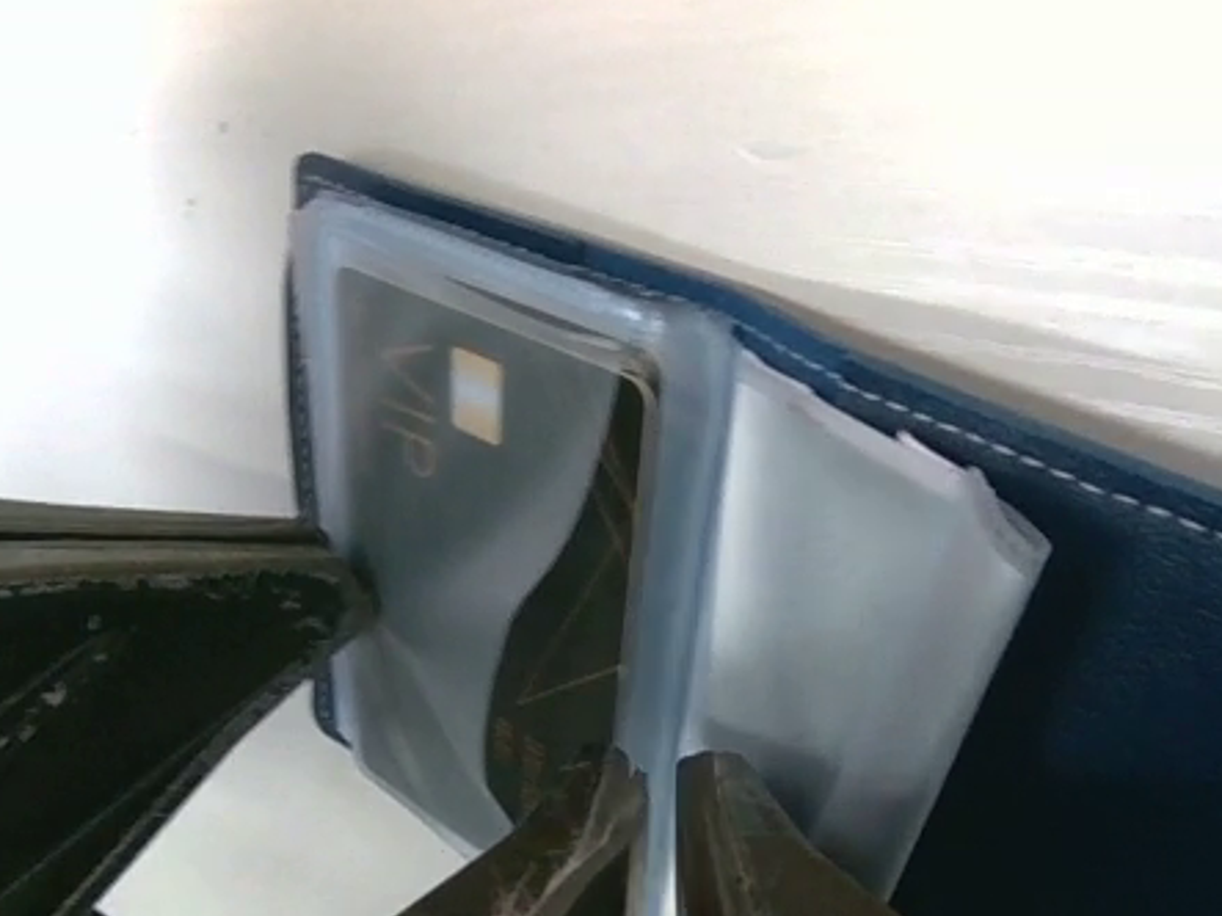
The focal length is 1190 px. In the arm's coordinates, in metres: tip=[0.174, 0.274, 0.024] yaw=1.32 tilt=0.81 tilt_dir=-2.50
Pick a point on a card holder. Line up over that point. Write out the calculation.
Card holder: at (1217, 644)
Spot straight below the gripper: (691, 750)
Error right in the image ≈ 0.058 m
Error up in the image ≈ 0.029 m
Image right, in the arm's axes = (cos(yaw), sin(yaw)) = (cos(1.32), sin(1.32)) = (0.248, 0.969)
Image up, in the arm's axes = (-sin(yaw), cos(yaw)) = (-0.969, 0.248)
Move = error right × image right + error up × image up = 0.058 × (0.248, 0.969) + 0.029 × (-0.969, 0.248) = (-0.014, 0.063) m
New position = tip + move = (0.174, 0.274) + (-0.014, 0.063) = (0.160, 0.337) m
Length of the move = √((-0.014)² + 0.063²) = 0.065 m
Lined up already (within 0.02 m)? 0.065 ≥ 0.02, so no
